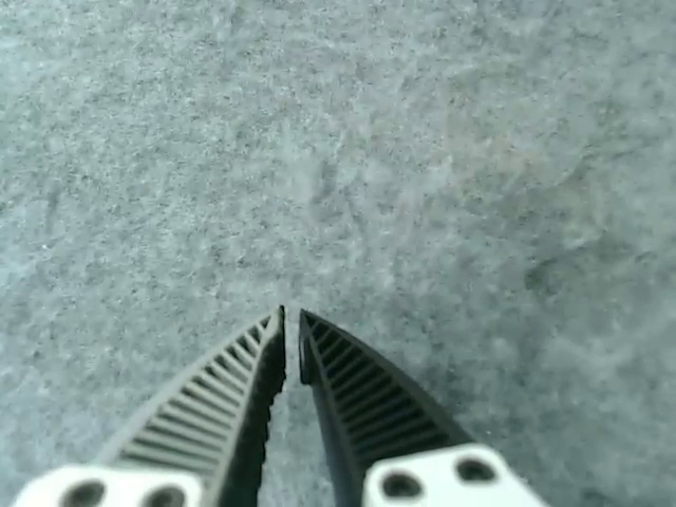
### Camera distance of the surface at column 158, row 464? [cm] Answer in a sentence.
Looking through the camera, the surface at column 158, row 464 is about 8.3 centimeters away.

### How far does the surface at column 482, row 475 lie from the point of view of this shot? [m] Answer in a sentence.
From where the picture was taken, the surface at column 482, row 475 is about 0.078 meters away.

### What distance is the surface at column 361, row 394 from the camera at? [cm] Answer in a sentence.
The surface at column 361, row 394 lies at roughly 10.0 centimeters from the camera.

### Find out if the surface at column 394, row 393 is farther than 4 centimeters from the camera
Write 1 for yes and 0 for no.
1

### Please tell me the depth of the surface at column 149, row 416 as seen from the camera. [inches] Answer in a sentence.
Along the camera's viewing axis, the surface at column 149, row 416 is 3.7 inches out.

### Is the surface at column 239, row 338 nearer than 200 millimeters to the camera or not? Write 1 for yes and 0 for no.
1

